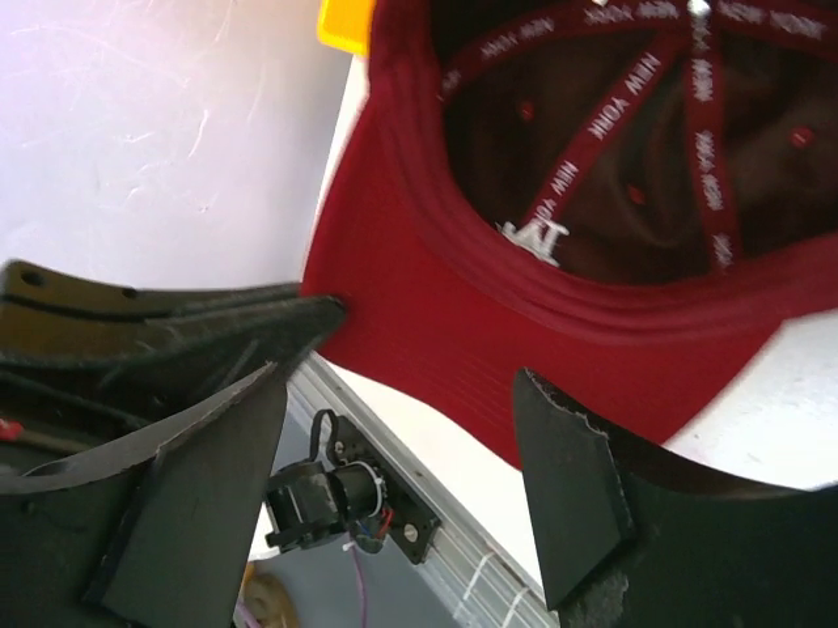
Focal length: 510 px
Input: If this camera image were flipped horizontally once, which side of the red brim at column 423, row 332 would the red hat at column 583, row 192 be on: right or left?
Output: Left.
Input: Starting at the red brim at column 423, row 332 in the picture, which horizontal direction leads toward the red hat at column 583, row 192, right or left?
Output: Right.
